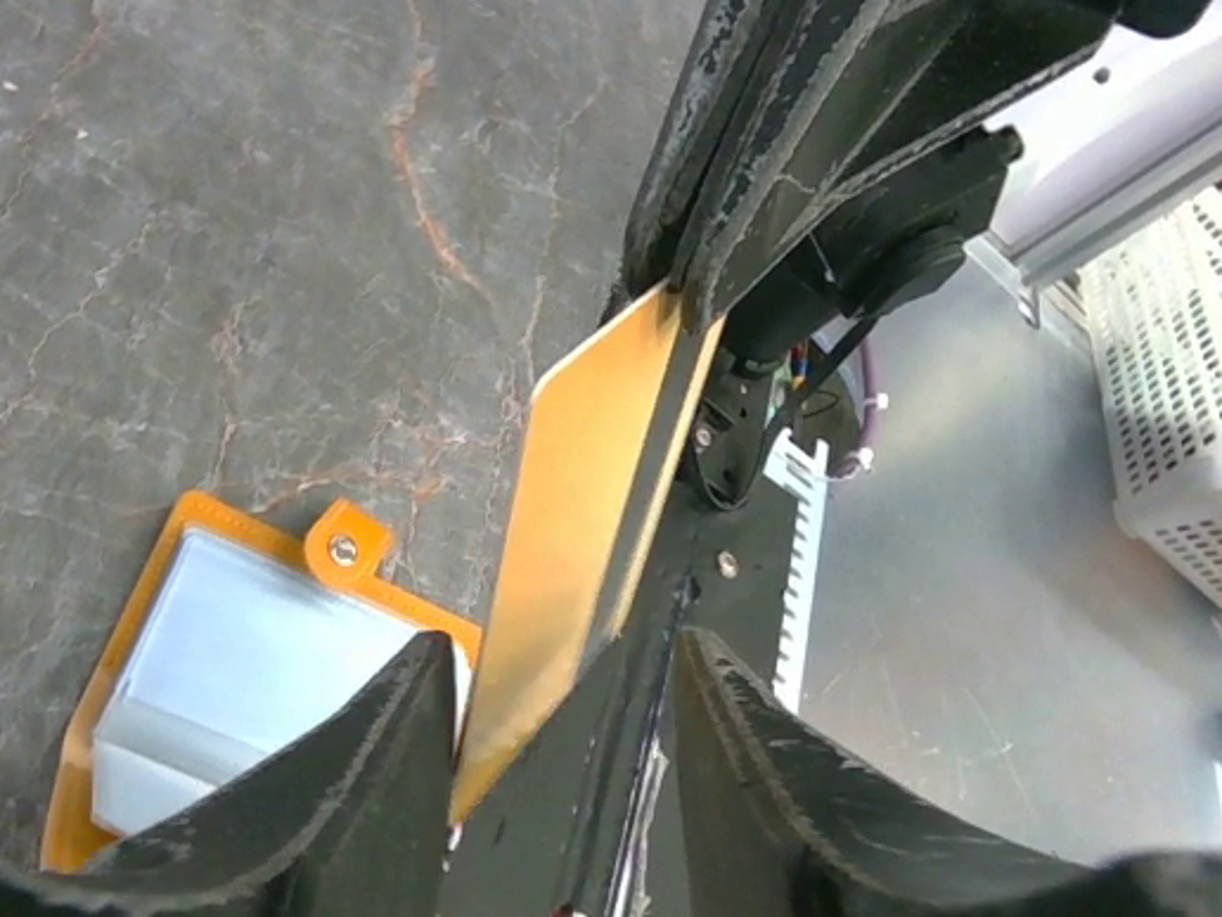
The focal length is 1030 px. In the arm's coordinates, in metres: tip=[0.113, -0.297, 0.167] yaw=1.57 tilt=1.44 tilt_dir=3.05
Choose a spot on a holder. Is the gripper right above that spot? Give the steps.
Holder: pixel (228, 648)
Spot straight below the gripper: (226, 859)
Error right in the image ≈ -0.011 m
Error up in the image ≈ 0.052 m
Image right, in the arm's axes = (cos(yaw), sin(yaw)) = (cos(1.57), sin(1.57)) = (0.001, 1.000)
Image up, in the arm's axes = (-sin(yaw), cos(yaw)) = (-1.000, 0.001)
Move = error right · image right + error up · image up = -0.011 · (0.001, 1.000) + 0.052 · (-1.000, 0.001) = (-0.052, -0.011) m
New position = tip + move = (0.113, -0.297) + (-0.052, -0.011) = (0.061, -0.308) m
Length of the move = √((-0.052)² + (-0.011)²) = 0.053 m
Lined up (within 0.02 m)? 0.053 ≥ 0.02, so no
